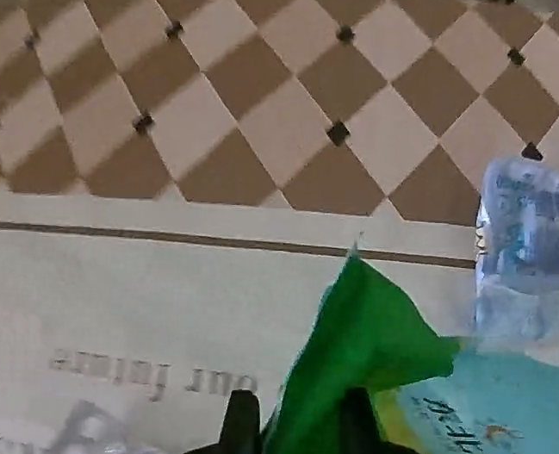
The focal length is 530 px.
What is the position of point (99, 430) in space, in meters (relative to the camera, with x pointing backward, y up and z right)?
(-0.257, -0.108, -0.098)

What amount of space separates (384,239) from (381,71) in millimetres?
126

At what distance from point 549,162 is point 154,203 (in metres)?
0.25

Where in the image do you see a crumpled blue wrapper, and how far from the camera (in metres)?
(536,253), 0.266 metres

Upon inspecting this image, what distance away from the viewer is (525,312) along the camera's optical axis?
26.2 cm

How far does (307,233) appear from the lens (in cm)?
30.0

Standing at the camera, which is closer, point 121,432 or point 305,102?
point 121,432

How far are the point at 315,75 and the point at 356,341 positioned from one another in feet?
0.87

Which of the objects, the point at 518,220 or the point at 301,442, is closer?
the point at 301,442

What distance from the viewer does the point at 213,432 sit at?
0.26 m

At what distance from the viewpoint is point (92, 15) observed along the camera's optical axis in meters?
0.40

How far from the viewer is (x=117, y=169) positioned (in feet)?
1.07

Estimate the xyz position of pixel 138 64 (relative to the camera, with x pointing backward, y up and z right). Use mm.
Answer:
(-367, 121, -104)

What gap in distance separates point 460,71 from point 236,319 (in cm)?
23.0

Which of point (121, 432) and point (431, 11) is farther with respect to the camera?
point (431, 11)

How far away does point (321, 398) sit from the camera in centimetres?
11.3

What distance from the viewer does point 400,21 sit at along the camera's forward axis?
0.37m

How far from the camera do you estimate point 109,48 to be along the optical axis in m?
0.38
